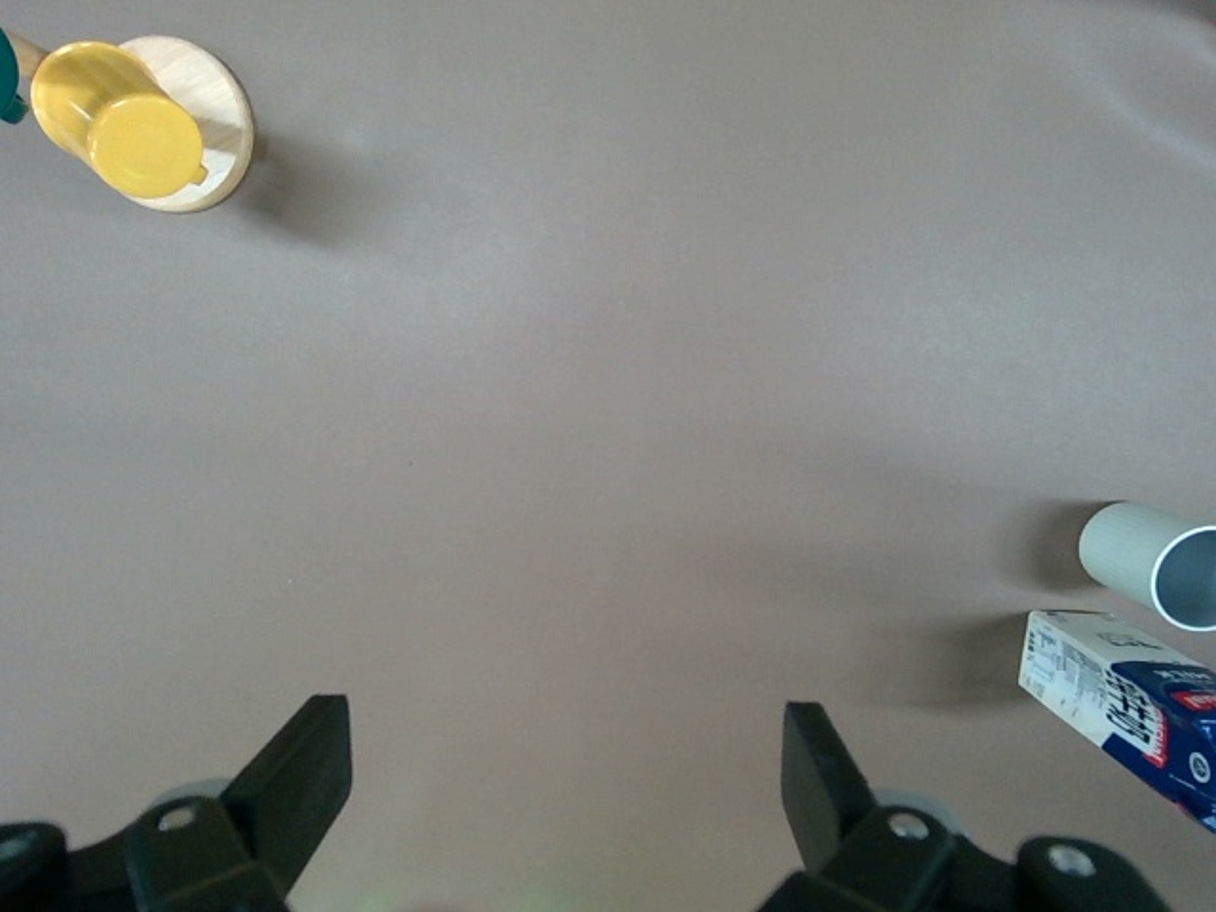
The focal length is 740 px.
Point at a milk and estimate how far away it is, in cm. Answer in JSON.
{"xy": [1121, 707], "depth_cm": 53.4}
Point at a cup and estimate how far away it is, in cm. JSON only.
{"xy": [1152, 561], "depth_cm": 54.6}
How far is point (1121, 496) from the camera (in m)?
0.63
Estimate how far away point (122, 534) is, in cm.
64.6
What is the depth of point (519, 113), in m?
0.58
